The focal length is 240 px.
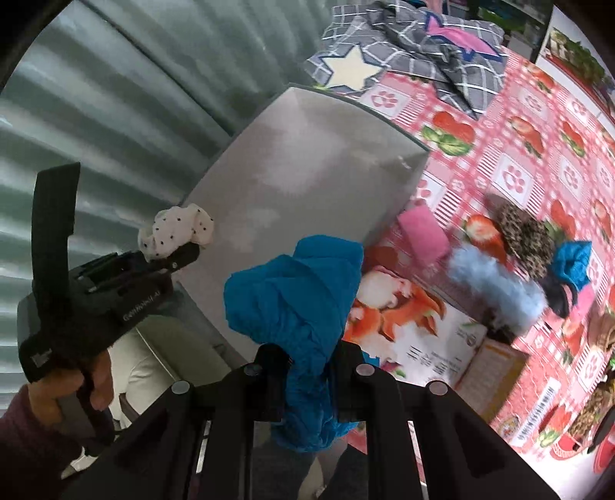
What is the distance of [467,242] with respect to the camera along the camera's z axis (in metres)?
0.257

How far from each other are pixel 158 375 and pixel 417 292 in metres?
0.680

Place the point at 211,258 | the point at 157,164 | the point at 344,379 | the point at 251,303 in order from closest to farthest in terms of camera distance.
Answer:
the point at 344,379, the point at 251,303, the point at 211,258, the point at 157,164

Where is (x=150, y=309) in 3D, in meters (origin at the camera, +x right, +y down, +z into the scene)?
(-0.095, 0.028, 0.117)

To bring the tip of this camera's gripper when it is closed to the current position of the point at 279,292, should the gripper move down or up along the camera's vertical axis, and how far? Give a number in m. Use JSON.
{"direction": "up", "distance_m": 0.024}

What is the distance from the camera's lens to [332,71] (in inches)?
12.65

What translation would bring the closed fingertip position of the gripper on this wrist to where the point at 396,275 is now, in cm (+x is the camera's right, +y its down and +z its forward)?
(8.3, -2.4, 9.3)

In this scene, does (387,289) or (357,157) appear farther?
(357,157)

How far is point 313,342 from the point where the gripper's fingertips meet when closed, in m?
0.038

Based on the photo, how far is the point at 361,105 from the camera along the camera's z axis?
217 millimetres

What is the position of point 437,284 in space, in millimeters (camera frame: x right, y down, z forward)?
(157, 27, 263)

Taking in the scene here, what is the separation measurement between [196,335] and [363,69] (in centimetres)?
95.2

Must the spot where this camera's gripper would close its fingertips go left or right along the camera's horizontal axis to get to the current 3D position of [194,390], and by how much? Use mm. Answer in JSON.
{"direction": "left", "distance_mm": 44}

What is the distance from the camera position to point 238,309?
0.099m

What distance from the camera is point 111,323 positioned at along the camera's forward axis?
0.089 metres

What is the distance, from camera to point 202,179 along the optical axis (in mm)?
260

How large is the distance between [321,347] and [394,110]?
36.9 centimetres

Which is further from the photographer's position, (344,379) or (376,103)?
(376,103)

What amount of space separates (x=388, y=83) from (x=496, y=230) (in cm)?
30.0

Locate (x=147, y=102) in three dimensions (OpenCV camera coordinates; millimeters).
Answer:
(-435, -429, 411)

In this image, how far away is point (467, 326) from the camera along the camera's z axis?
0.193 meters

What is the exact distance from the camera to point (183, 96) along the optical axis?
460 mm

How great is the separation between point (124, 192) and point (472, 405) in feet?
2.801

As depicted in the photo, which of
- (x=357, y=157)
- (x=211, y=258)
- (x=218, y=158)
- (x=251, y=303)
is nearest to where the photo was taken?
(x=251, y=303)

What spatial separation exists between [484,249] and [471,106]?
234mm

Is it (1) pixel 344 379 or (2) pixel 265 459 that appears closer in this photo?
(1) pixel 344 379

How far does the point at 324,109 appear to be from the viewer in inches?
10.50
